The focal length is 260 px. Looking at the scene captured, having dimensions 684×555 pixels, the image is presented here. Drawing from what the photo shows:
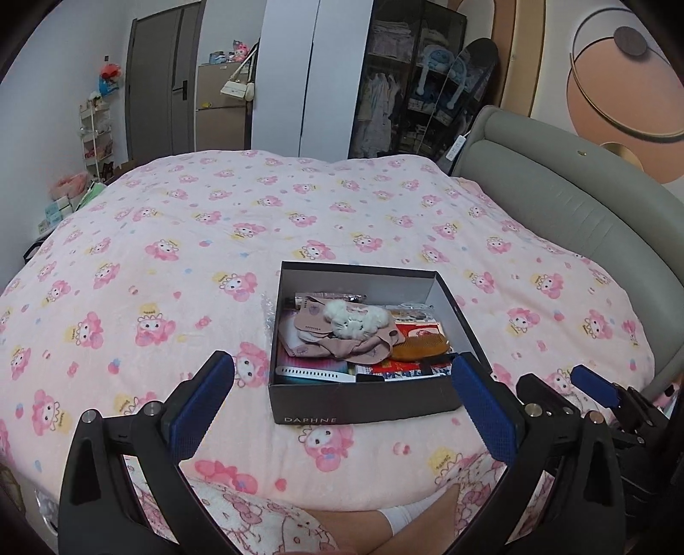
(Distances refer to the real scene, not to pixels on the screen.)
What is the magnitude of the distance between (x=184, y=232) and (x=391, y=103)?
1.845 meters

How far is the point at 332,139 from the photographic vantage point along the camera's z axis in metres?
1.816

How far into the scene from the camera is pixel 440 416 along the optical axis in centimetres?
34.5

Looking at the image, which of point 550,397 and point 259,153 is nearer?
point 550,397

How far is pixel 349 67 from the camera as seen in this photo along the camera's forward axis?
1.458 meters

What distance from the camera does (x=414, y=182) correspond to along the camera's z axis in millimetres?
1066

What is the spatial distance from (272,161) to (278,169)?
0.320 feet

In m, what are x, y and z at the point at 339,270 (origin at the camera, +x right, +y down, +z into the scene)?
(-0.001, -0.015, 0.462)

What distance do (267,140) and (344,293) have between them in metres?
1.762

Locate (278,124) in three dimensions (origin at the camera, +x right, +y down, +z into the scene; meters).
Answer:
(-0.463, -1.154, 1.697)

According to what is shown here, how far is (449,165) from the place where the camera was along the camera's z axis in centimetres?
144.2

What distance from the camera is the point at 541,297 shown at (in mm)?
503

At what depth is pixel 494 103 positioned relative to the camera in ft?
3.840

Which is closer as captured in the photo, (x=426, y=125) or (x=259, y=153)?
(x=259, y=153)

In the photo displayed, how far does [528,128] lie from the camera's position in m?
0.898

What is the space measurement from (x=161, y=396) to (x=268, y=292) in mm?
289

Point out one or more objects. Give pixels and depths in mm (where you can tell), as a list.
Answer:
- brown wooden comb (421, 347): 405 mm
- white fluffy toy (357, 320): 398 mm
- grey padded headboard (577, 222)
- pink cartoon-print blanket (171, 265): 495 mm
- dark shoebox (364, 404): 300 mm
- dark door (158, 90): 1568 mm

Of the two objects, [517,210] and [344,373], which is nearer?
[344,373]
